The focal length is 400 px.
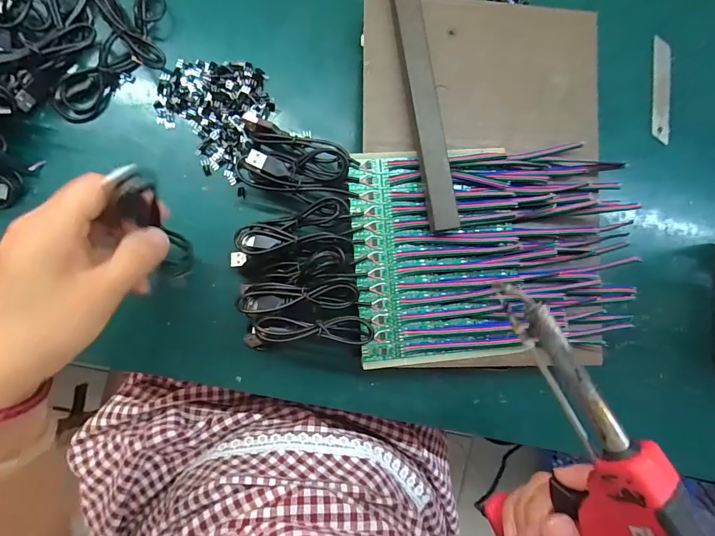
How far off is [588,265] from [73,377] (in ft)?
3.134

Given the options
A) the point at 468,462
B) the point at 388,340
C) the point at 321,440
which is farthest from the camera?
the point at 468,462

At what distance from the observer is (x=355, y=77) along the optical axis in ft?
1.111

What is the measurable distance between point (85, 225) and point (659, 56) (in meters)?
0.498

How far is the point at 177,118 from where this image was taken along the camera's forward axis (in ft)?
1.046

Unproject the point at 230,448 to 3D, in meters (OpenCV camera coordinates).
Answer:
(-0.117, 0.167, 0.365)

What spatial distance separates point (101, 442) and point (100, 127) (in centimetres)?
28.9

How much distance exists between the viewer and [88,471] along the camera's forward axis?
0.362 m

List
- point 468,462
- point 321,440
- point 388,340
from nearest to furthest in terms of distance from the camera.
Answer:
point 388,340 < point 321,440 < point 468,462

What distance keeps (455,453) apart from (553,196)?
94.9cm

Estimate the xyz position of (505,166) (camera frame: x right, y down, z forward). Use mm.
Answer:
(120, -82, 320)

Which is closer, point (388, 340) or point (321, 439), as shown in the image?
point (388, 340)

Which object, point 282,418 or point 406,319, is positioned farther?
point 282,418

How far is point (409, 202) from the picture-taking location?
31.1 cm

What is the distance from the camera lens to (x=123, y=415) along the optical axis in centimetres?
37.0

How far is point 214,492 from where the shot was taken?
0.328 meters

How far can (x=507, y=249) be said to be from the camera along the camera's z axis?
31.2 centimetres

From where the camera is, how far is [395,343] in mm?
304

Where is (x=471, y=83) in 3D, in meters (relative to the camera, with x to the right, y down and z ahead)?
(0.092, -0.149, 0.320)

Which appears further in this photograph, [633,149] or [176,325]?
[633,149]

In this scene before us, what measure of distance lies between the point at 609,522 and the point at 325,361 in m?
0.208

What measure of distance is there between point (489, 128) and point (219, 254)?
241mm

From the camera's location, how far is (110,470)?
0.364 metres
